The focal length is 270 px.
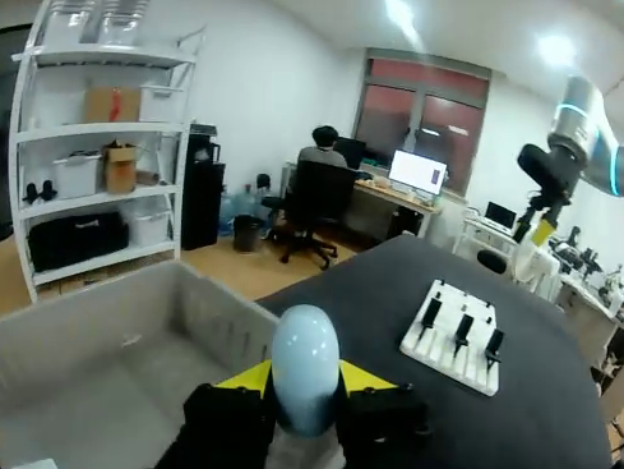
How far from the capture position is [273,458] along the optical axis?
0.496 feet

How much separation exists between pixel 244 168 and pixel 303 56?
4.823ft

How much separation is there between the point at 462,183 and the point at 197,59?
9.236 ft

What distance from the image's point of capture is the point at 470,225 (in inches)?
85.65

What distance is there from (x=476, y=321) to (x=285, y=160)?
8.955 ft

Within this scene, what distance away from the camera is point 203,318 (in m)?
0.24

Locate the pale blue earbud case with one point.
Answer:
(304, 355)

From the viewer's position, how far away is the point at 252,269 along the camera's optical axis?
6.339 feet

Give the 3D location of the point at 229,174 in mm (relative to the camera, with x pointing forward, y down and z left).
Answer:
(2367, -566, 760)

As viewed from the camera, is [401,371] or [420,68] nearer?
[401,371]

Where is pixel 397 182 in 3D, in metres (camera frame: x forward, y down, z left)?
(2.676, -0.557, -0.889)

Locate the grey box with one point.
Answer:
(74, 382)

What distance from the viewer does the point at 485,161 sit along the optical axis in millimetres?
2406

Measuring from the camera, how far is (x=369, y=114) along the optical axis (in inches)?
127.68

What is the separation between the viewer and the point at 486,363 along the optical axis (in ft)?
0.97

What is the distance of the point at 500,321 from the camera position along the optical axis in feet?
1.45

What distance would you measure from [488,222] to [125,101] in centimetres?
290.7

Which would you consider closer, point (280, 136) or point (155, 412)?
point (155, 412)

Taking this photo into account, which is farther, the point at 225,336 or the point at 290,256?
the point at 290,256
